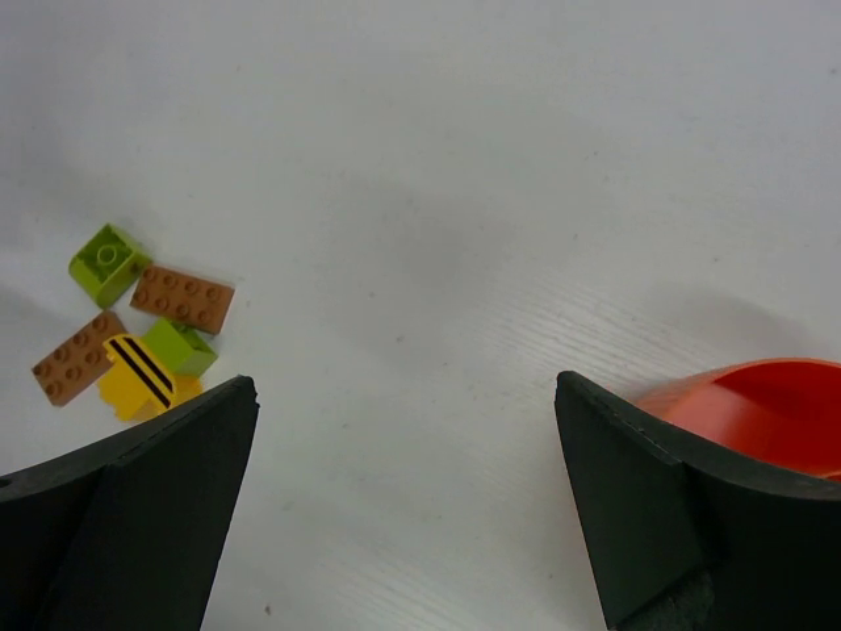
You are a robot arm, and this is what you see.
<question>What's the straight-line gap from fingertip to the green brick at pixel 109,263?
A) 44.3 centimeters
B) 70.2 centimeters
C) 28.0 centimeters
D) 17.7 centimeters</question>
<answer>C</answer>
